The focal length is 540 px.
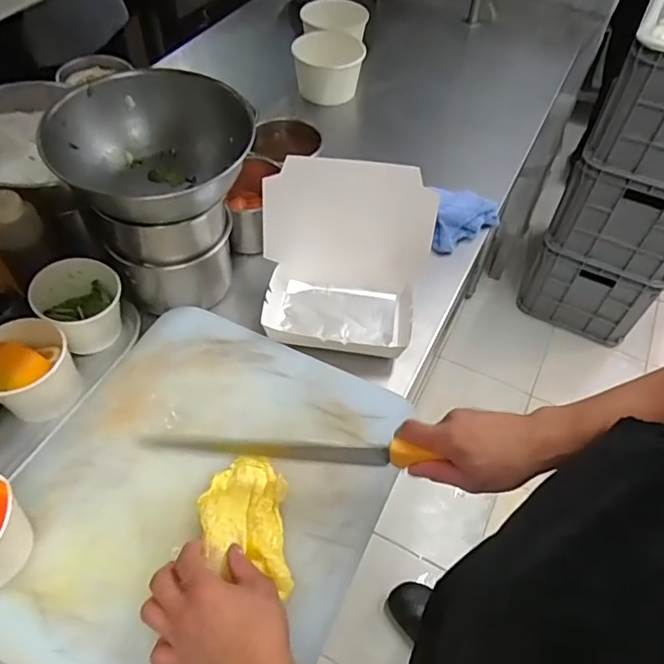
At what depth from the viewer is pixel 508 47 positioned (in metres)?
1.224

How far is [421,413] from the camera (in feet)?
5.454

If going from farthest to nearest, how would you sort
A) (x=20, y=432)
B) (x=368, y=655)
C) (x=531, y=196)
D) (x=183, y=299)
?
(x=531, y=196) > (x=368, y=655) > (x=183, y=299) > (x=20, y=432)

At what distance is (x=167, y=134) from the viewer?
2.113 feet

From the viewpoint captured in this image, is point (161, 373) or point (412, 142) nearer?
point (161, 373)

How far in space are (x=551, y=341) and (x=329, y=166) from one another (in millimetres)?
1359

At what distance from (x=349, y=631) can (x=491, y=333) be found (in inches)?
39.25

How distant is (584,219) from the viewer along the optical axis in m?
1.448

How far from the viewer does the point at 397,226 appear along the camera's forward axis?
0.694 metres

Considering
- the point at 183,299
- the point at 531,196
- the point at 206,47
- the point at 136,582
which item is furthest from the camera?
the point at 531,196

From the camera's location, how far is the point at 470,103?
48.30 inches

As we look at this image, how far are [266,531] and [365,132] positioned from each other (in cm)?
86.4

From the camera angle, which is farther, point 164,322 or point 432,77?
point 432,77

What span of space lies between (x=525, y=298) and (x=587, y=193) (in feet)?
1.440

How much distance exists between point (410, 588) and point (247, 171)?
99.5 cm

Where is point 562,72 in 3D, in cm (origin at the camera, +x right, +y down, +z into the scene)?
(54.9, -62.0, 128.7)

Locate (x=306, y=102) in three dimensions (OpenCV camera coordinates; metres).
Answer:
(-0.049, -0.446, 1.048)

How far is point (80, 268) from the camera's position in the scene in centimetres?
65.4

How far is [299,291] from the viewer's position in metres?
0.733

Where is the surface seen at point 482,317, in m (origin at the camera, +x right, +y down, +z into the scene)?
(0.505, -0.050, 1.811)

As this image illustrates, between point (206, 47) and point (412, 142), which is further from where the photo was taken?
point (412, 142)

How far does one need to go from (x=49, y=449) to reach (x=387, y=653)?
0.964m

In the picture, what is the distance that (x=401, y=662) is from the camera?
117.8 cm
